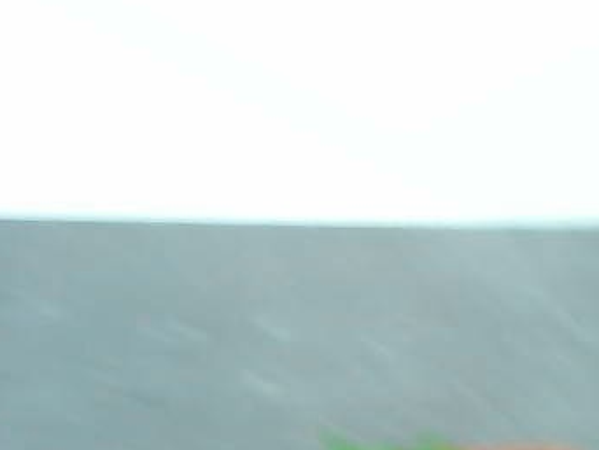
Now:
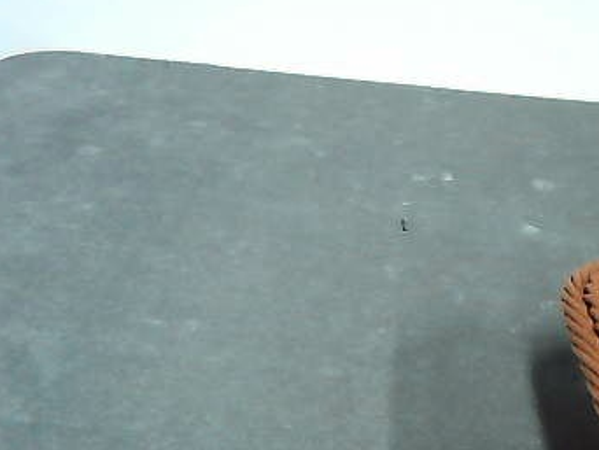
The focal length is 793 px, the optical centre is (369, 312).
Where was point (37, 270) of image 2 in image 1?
out of view
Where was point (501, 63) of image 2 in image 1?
[243, 200]
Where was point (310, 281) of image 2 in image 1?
out of view
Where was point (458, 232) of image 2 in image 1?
[202, 401]
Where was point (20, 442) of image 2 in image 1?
out of view
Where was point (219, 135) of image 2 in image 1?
out of view
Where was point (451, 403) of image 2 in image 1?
out of view
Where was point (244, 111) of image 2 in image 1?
out of view
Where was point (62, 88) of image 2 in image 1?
out of view
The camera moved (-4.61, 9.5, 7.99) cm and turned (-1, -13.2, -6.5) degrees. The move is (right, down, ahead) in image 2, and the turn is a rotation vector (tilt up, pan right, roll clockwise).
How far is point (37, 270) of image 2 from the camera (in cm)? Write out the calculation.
In image 1: out of view, so can't triangulate
Depth by eye ≈ 40.7 cm
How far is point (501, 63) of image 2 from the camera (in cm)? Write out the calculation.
In image 1: (243, 200)
Lens distortion: small
With the camera's turn undone = (243, 200) rotated by (1, 13.2, 6.5) degrees = (441, 184)
Shift in y = 184 − 63 = 121 px
Pixels from centre = 184 − 312 = -128 px
Depth = (focal length × move down − pixels from centre × move ahead) / shift = (793 × 9.5 − (-128) × 7.99) / 121 = (7533.5 − (-1022.72)) / 121 = 8556.22 / 121 = 70.7 cm
